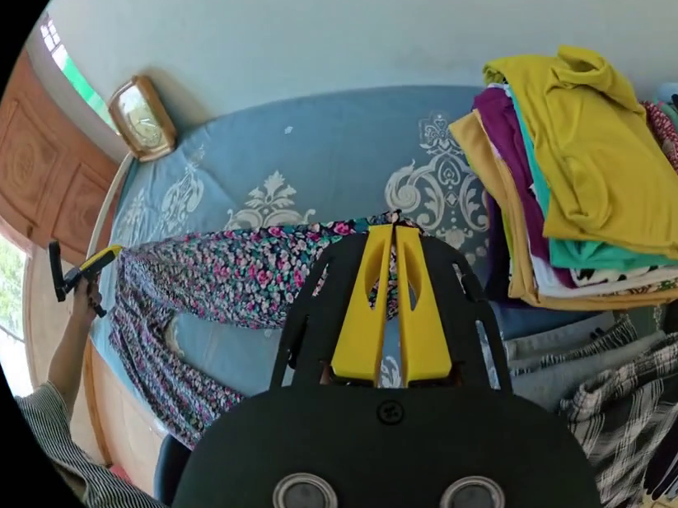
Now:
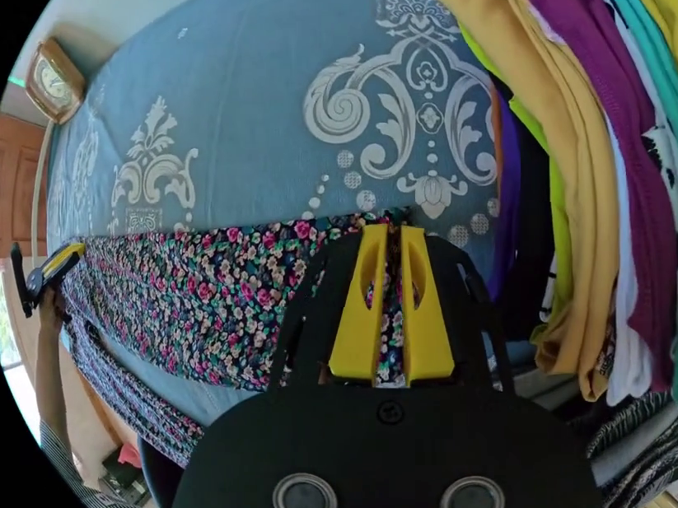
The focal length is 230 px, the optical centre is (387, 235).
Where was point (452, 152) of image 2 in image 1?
[464, 216]
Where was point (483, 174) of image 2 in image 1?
[481, 226]
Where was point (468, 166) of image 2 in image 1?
[473, 222]
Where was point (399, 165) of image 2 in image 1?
[437, 223]
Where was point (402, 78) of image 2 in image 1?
[436, 178]
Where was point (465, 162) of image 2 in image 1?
[471, 220]
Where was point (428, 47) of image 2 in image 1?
[449, 160]
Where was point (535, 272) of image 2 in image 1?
[504, 259]
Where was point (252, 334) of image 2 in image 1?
hidden
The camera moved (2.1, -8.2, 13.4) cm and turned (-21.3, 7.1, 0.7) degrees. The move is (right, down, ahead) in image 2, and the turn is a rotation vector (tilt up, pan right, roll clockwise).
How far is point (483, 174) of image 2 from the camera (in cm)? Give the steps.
In image 1: (481, 226)
Lens distortion: too large to triangulate
Depth ≈ 16.0 cm
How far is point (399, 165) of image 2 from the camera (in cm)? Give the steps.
In image 1: (437, 223)
Lens distortion: small
Corrected for the turn = (437, 223) rotated by (21.3, -7.1, -0.7) degrees = (410, 132)
Disparity in y = 132 − 165 = -33 px
Pixels from centre = 132 − 235 = -103 px
Depth = (focal length × move down − pixels from centre × move ahead) ÷ disparity = (230 × (-8.2) − (-103) × 13.4) ÷ (-33) = (-1886 − (-1380.2)) ÷ (-33) = -505.8 ÷ (-33) = 15.3 cm
